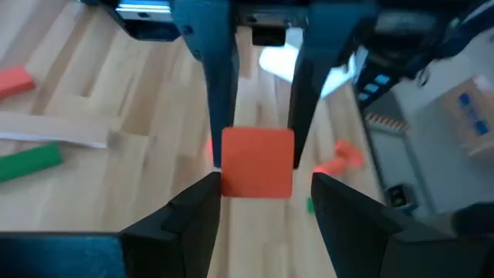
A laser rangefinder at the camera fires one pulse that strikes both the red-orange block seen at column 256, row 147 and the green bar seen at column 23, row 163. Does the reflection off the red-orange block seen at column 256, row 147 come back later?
No.
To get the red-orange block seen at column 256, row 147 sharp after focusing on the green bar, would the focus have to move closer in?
Yes.
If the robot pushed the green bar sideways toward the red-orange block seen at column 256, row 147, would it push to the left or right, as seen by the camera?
Right.
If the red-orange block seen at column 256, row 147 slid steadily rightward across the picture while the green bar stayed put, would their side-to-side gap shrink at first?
No.
